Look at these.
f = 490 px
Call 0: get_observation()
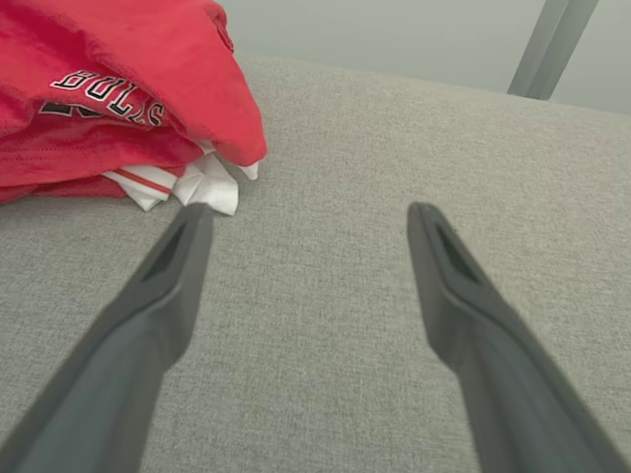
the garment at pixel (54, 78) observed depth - 22.7 centimeters
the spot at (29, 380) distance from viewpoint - 21.0 centimeters
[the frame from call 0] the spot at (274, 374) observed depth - 22.8 centimeters
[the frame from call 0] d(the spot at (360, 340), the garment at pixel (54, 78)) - 19.8 centimeters
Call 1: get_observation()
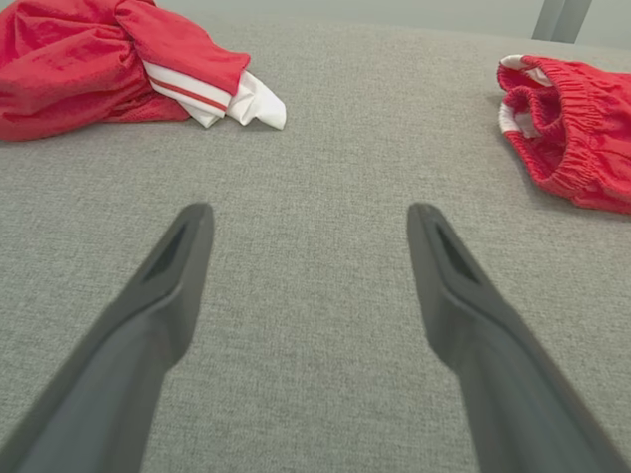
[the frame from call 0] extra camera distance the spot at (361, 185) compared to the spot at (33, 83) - 10.5 centimeters
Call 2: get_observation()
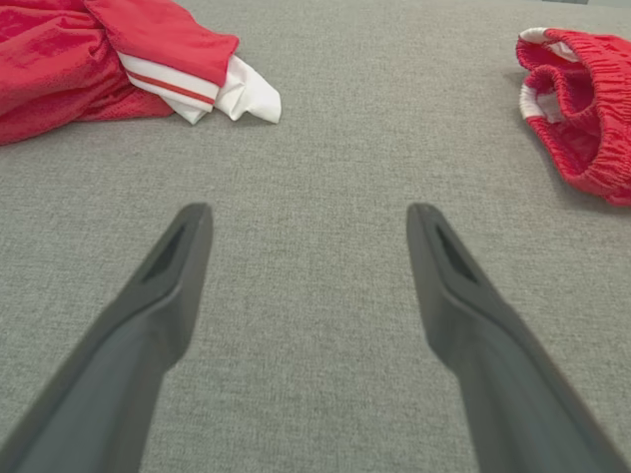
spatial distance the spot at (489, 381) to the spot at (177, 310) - 4.9 centimeters
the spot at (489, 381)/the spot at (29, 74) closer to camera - The spot at (489, 381)
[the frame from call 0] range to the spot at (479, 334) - 7.7 centimeters
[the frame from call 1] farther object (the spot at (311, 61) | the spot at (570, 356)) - The spot at (311, 61)
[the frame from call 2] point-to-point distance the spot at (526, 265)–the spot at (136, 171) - 20.1 centimeters
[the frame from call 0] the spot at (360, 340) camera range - 24.5 centimeters
